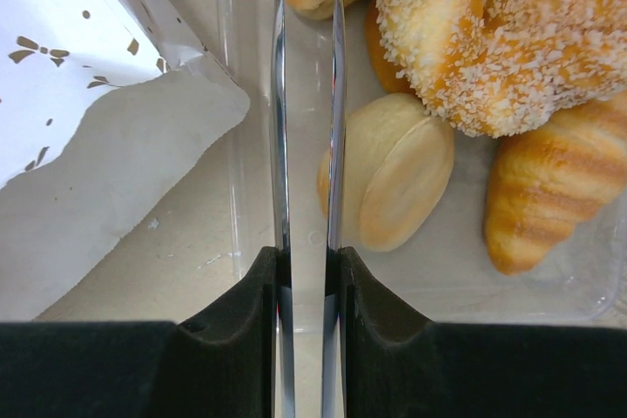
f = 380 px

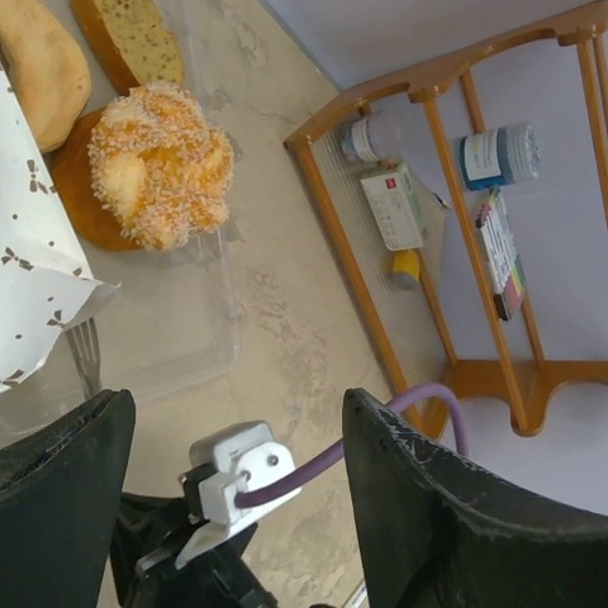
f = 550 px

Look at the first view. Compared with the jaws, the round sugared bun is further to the right in the image.
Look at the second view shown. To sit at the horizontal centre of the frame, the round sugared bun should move right.
